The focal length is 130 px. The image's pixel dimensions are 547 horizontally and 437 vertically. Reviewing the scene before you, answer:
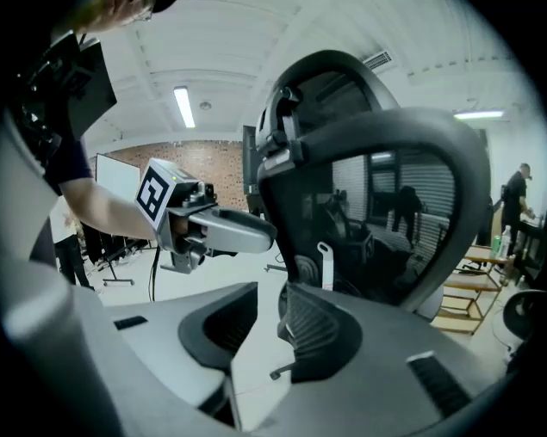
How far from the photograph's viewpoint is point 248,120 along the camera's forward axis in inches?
107.20

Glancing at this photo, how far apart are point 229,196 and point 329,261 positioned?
332.8cm

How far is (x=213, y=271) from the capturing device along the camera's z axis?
1.674 meters

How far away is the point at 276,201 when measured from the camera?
427 millimetres

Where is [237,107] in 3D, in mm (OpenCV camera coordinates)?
(-762, -2350, 2204)

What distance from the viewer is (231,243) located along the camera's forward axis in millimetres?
154

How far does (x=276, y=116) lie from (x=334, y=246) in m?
0.275

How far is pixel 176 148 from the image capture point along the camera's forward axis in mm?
2514

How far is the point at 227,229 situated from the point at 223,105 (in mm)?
3148

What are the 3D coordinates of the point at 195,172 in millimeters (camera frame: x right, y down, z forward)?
(-1935, -1138, 2822)

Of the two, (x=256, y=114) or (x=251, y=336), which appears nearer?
(x=251, y=336)

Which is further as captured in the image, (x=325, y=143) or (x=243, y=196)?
(x=243, y=196)

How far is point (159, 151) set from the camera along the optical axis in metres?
2.349

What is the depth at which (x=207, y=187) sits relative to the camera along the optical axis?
188 millimetres

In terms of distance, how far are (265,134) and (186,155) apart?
3.560 meters

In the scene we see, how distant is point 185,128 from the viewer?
2.489 meters

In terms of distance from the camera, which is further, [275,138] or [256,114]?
[256,114]

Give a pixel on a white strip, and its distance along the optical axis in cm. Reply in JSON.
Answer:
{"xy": [327, 268], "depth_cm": 29.5}
